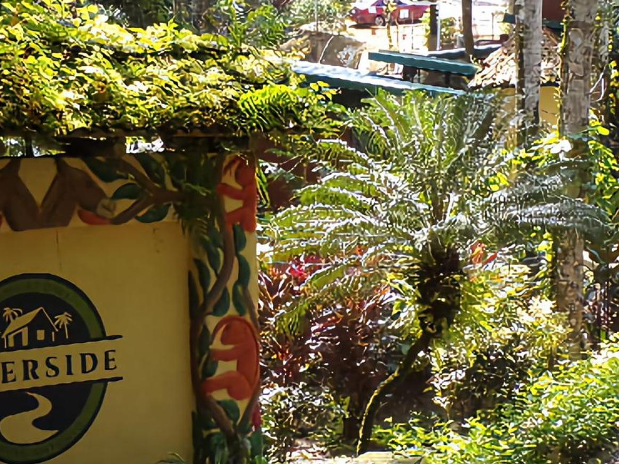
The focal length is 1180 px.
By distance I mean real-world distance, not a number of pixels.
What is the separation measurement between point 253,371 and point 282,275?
3563 millimetres

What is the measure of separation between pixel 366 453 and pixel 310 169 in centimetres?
752

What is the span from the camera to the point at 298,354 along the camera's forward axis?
417 inches

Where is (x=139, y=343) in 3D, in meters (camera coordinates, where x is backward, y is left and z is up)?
(-7.00, 1.01, -0.66)

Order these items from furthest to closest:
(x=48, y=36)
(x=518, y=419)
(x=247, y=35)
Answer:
1. (x=518, y=419)
2. (x=247, y=35)
3. (x=48, y=36)

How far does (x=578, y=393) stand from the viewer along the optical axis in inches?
386

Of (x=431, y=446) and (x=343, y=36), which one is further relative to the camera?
(x=343, y=36)

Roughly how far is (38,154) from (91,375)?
1338 millimetres

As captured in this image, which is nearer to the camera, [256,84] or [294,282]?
[256,84]

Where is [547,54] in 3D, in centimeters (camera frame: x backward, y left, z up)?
(-2261, -456, 341)

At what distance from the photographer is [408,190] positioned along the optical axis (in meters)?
9.44

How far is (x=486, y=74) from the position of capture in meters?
21.9

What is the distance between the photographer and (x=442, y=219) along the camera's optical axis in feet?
30.8

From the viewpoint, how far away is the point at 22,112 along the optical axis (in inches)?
234

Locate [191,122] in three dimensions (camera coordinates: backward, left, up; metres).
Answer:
(-6.52, 0.65, 0.60)

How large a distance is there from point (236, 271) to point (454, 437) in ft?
9.32

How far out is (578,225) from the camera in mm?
9731

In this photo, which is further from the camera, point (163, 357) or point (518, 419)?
point (518, 419)

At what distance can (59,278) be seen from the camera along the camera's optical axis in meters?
6.75

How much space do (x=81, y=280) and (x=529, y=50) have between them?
30.4 ft

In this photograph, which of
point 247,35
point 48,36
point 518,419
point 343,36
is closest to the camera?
point 48,36

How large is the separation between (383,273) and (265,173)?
2.45 metres

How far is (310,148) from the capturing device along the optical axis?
804cm
